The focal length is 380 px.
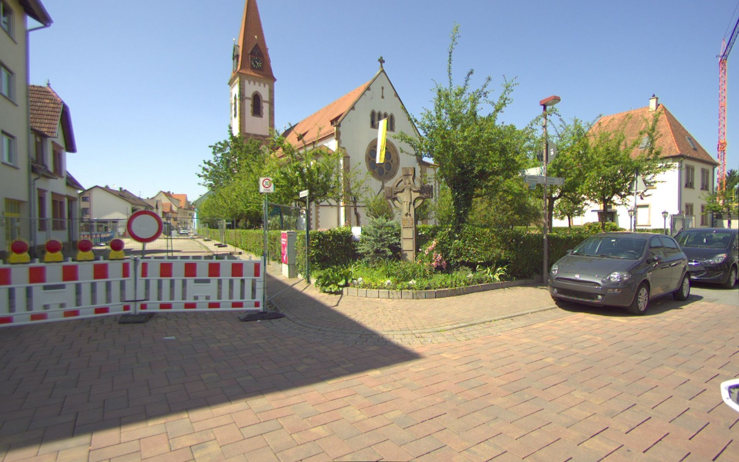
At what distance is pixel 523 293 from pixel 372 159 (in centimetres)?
3762

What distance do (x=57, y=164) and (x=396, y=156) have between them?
31.8 meters

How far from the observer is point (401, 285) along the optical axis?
8.35m

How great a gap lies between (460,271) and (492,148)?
341 centimetres

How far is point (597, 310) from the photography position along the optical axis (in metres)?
7.18

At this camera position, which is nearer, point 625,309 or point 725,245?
point 625,309

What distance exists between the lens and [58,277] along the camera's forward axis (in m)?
6.09

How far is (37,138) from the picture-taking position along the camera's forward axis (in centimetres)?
2102

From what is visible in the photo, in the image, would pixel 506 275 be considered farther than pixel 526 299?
Yes

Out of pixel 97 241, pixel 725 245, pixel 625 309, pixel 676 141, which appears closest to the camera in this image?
pixel 625 309

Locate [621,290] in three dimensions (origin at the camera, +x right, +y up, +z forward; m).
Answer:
(4.55, -0.99, 6.94)

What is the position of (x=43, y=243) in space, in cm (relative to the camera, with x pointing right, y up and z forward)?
(-1709, -49, 1971)

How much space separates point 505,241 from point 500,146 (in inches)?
90.1

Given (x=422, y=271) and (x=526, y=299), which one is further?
(x=422, y=271)

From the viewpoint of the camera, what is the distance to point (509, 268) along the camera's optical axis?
10.2 metres

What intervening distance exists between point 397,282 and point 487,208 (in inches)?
658

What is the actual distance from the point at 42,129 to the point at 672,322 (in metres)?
29.0

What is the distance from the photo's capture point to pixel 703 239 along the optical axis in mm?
12495

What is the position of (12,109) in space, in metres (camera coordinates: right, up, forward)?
(-16.78, 5.59, 17.70)

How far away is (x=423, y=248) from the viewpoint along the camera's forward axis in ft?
33.7

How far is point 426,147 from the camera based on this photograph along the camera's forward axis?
31.4ft

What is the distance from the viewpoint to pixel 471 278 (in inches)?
360

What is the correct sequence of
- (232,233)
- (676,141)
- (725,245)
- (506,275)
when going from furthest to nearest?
1. (676,141)
2. (232,233)
3. (725,245)
4. (506,275)
